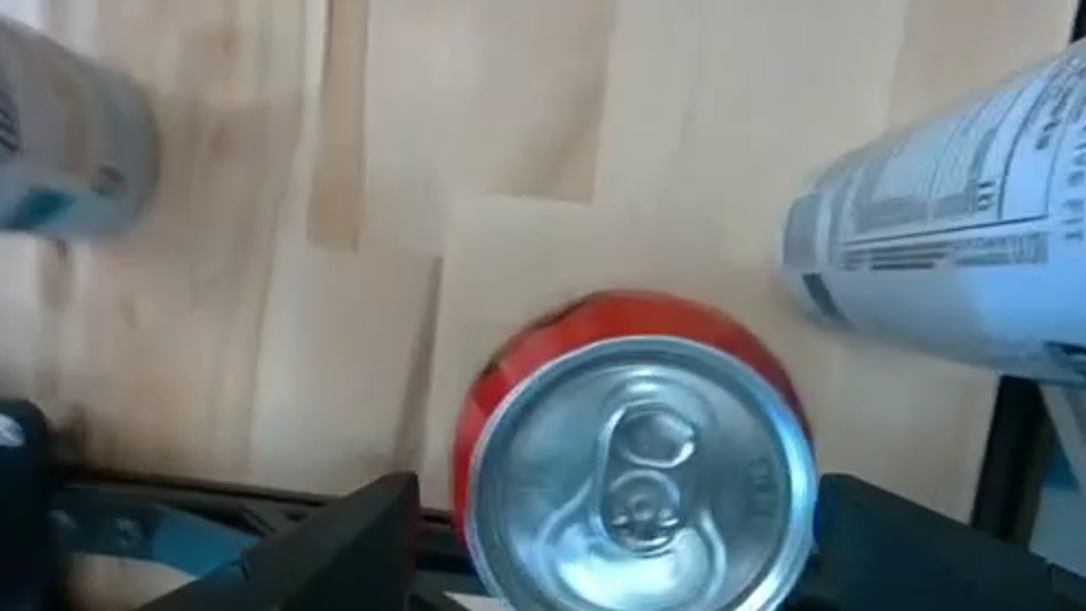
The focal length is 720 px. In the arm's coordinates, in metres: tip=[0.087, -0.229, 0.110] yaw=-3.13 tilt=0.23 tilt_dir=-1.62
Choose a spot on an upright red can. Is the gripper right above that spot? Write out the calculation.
Upright red can: pixel (636, 500)
Spot straight below the gripper: (620, 490)
Gap right in the image: about 0.003 m
Gap up in the image: about -0.002 m
Image right, in the arm's axes = (cos(yaw), sin(yaw)) = (cos(-3.13), sin(-3.13)) = (-1.000, -0.012)
Image up, in the arm's axes = (-sin(yaw), cos(yaw)) = (0.012, -1.000)
Move = gap right * image right + gap up * image up = 0.003 * (-1.000, -0.012) + (-0.002) * (0.012, -1.000) = (-0.003, 0.002) m
Target = tip + move = (0.087, -0.229) + (-0.003, 0.002) = (0.084, -0.227) m
Length of the move = sqrt((-0.003)^2 + 0.002^2) = 0.004 m
Lined up (within 0.02 m)? 0.004 < 0.02, so yes
